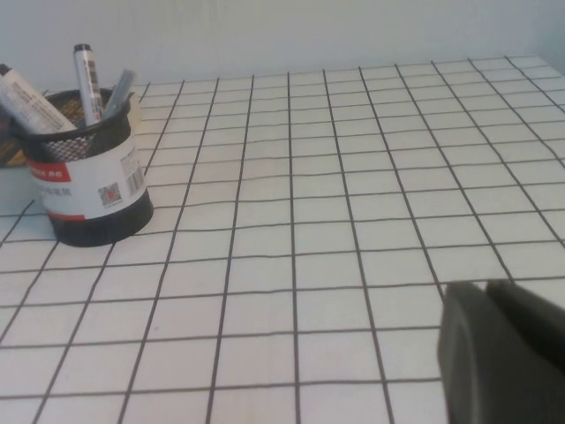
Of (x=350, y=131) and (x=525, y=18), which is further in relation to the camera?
(x=525, y=18)

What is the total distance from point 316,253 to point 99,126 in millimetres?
181

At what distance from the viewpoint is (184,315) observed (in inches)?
13.83

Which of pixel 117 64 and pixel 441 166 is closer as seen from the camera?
pixel 441 166

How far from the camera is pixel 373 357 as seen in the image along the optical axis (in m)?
0.309

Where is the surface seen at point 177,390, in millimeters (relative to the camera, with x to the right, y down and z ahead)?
(-55, 97, 302)

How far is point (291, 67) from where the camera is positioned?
72.4 centimetres

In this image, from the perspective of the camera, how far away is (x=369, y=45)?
2.309 feet

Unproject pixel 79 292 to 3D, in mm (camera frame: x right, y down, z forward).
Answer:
(-139, 53, 381)

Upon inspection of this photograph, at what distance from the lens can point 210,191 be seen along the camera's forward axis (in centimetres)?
48.1

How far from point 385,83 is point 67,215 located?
1.379 ft

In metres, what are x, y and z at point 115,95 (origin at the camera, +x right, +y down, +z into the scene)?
(-0.122, -0.093, 0.408)

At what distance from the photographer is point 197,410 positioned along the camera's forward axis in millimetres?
290

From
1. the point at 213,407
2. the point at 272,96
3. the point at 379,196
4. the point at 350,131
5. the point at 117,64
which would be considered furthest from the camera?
the point at 117,64

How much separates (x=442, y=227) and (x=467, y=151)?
0.129 metres

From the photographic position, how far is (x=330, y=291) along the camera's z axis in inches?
14.08

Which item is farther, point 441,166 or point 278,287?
point 441,166

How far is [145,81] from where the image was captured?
2.425 feet

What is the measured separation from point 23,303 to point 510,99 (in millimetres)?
522

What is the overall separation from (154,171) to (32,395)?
0.259 metres

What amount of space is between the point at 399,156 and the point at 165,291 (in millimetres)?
259

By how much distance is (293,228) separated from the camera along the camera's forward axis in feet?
1.385

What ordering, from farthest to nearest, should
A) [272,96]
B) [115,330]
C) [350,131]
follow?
[272,96], [350,131], [115,330]
